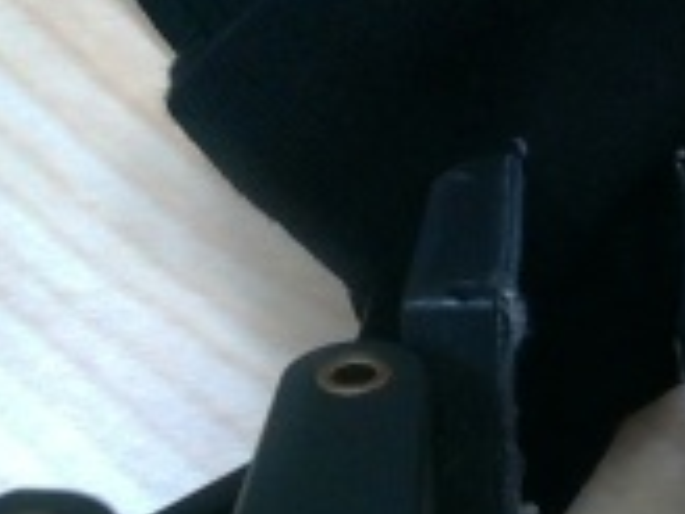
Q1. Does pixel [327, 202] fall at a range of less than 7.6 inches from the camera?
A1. yes

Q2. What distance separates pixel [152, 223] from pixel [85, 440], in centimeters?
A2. 2.9 centimeters

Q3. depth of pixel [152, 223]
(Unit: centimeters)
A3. 12.8 centimeters

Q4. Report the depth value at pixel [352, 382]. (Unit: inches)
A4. 2.9 inches

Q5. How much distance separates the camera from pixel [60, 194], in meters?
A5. 0.131 meters

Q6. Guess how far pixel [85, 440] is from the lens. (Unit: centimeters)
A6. 12.2 centimeters

